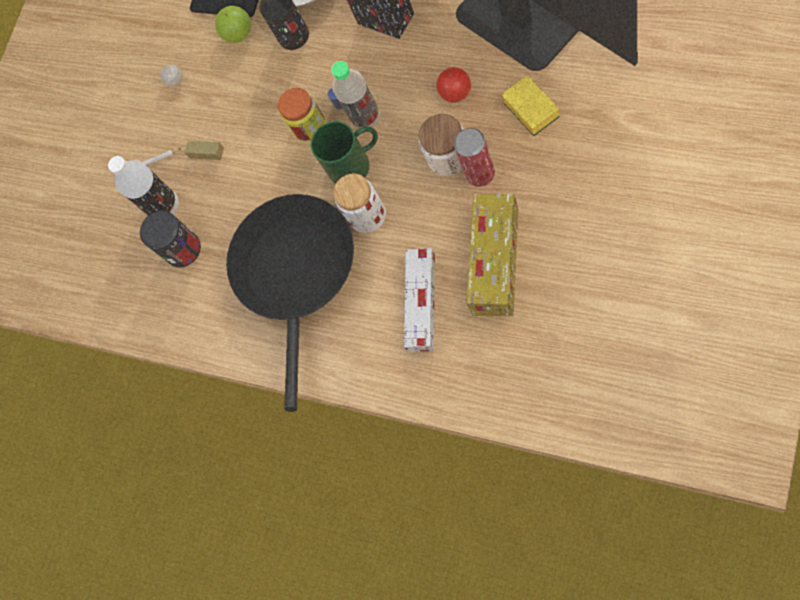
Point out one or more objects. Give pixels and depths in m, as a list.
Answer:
- sponge [530, 105]: 1.796 m
- can [474, 157]: 1.692 m

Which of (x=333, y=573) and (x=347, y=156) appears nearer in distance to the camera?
(x=347, y=156)

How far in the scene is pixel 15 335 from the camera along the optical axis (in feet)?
9.337

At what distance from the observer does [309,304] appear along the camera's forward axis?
1.806 m

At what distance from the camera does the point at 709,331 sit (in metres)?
1.638

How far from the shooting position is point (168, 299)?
187.8cm

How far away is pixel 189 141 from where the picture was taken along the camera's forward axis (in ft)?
6.378

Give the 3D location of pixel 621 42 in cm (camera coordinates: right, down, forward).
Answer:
(37.2, -43.2, 169.0)

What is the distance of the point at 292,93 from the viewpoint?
1.842 m

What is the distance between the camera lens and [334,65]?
1.745m

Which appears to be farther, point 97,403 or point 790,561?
point 97,403

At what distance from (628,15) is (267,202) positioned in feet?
2.322

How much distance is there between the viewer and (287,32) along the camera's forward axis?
6.330 feet

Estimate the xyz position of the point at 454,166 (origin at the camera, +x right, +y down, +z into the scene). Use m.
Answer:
(0.097, -0.238, 1.791)

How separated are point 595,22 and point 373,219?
1.658 feet

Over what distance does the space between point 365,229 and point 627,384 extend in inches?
21.02

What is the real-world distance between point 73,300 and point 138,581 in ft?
3.099
